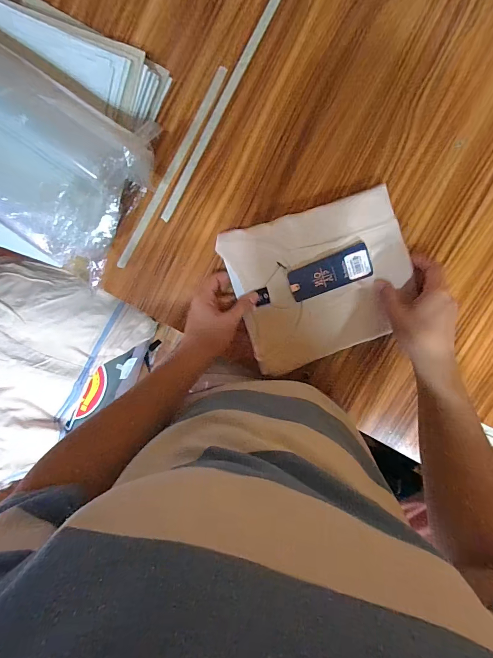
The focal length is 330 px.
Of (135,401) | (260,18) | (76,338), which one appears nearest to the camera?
(135,401)

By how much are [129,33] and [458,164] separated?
0.500 meters

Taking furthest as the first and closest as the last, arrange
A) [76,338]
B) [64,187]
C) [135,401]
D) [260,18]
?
1. [76,338]
2. [260,18]
3. [135,401]
4. [64,187]

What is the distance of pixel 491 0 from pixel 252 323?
0.549 metres

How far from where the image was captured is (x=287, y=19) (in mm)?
456

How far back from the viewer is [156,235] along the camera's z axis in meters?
0.501

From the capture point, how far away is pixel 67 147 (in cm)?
33.0

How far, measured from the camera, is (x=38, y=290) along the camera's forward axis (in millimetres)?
748

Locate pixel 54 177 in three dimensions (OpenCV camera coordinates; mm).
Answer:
(-196, -154, 337)

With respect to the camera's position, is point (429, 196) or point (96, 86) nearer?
point (96, 86)

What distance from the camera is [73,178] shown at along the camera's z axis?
0.336 metres

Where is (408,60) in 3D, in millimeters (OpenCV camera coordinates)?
(227, -376, 465)

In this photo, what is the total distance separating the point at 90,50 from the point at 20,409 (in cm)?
71.7

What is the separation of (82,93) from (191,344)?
0.330m

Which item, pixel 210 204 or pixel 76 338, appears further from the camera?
pixel 76 338

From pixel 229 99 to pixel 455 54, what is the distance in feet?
1.051

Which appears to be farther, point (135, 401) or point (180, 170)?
point (180, 170)

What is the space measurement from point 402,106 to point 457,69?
0.282 feet

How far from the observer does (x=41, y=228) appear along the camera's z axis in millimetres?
357

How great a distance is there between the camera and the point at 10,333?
0.716m

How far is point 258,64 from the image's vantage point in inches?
18.34

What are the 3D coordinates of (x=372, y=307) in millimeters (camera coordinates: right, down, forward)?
(187, -32, 490)

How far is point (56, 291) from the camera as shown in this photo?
76.2 cm
